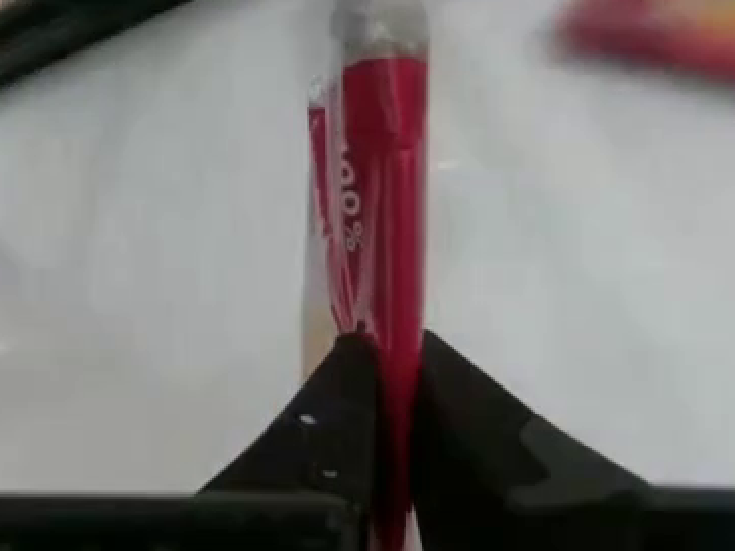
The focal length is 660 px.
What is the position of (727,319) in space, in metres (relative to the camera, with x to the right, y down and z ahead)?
(0.113, 0.014, 0.218)

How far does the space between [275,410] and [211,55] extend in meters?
0.208

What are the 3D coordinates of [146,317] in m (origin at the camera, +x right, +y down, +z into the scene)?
(-0.096, 0.018, 0.276)

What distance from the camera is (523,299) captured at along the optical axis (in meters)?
0.238

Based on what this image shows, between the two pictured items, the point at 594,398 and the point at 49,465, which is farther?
the point at 49,465

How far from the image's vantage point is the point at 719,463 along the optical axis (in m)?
0.200

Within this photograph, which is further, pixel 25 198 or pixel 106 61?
pixel 106 61

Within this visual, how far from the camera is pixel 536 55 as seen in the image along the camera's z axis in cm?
28.8

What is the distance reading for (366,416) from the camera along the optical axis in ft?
0.246

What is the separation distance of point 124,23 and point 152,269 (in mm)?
179

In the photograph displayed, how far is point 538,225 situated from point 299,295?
0.095 m

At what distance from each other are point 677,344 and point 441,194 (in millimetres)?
101

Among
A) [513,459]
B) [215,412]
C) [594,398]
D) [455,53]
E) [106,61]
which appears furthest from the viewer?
[106,61]

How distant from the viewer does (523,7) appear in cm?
30.4

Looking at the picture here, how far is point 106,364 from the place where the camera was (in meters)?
0.269

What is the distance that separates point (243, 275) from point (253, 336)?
29mm

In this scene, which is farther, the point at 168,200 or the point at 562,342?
the point at 168,200

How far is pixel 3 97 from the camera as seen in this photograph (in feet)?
1.262

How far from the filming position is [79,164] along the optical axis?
1.098 ft

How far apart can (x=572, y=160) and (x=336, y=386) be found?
0.203 meters

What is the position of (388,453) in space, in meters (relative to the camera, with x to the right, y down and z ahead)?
(0.003, 0.023, 0.087)

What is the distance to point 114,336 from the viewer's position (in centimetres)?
27.5

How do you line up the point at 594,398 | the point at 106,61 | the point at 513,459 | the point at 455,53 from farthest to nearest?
the point at 106,61, the point at 455,53, the point at 594,398, the point at 513,459
